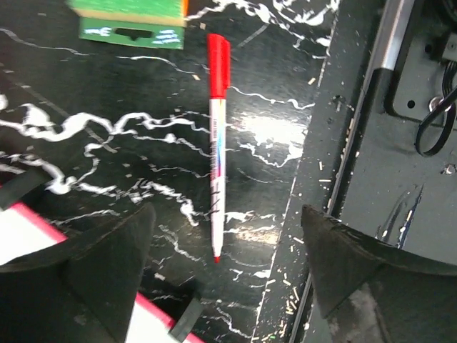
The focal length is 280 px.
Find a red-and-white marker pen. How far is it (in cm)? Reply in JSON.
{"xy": [218, 44], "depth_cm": 19.0}
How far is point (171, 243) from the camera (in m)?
0.225
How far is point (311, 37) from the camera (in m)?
0.203
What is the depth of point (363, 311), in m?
0.072
